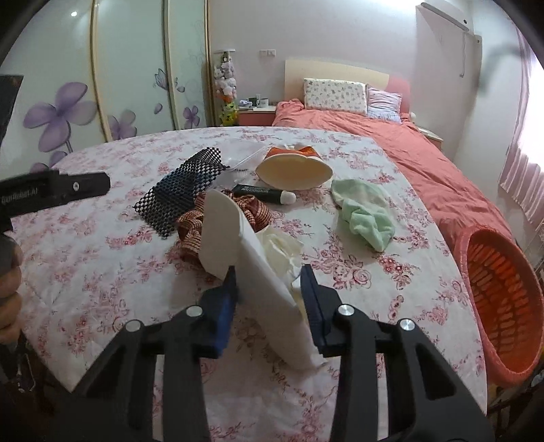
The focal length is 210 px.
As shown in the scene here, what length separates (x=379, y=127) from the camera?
1544 mm

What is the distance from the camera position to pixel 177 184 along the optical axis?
23.9 centimetres

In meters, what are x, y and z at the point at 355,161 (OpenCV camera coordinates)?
(0.149, -0.107, 0.336)

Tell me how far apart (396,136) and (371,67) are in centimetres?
109.8

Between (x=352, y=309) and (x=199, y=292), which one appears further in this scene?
(x=199, y=292)

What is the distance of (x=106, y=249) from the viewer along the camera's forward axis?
7.12 inches

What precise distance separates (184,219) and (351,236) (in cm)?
16.0

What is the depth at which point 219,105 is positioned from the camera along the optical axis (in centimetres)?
213.3

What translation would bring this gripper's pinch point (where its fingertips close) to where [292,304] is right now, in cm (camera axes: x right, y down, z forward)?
(1.0, 0.4, -3.1)

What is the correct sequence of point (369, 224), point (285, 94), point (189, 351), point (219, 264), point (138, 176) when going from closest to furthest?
point (189, 351) < point (219, 264) < point (369, 224) < point (138, 176) < point (285, 94)

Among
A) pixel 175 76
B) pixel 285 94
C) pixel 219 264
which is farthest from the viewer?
pixel 285 94

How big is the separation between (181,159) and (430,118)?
300.1 centimetres

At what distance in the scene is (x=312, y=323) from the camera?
2.97 inches

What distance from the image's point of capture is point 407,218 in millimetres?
222

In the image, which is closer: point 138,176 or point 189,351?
point 189,351

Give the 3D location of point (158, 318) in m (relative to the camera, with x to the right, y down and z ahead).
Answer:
(-0.087, 0.074, 0.132)

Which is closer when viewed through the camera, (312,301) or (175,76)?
(312,301)

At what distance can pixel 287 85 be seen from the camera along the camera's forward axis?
1.924 m

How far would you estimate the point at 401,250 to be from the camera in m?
0.183

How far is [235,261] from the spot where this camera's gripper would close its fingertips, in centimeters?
3.3

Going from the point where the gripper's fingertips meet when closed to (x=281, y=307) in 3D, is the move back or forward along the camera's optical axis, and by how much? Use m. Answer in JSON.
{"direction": "back", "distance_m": 0.030}

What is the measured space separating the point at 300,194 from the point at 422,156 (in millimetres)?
1380

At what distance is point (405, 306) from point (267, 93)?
98.38 inches

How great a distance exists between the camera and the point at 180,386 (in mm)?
41

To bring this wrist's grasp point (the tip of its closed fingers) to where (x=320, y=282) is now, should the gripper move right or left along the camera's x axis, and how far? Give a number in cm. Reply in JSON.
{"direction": "right", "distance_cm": 3.9}

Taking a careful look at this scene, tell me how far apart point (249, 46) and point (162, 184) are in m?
2.427

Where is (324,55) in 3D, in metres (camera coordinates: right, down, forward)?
(0.595, -1.836, 1.702)
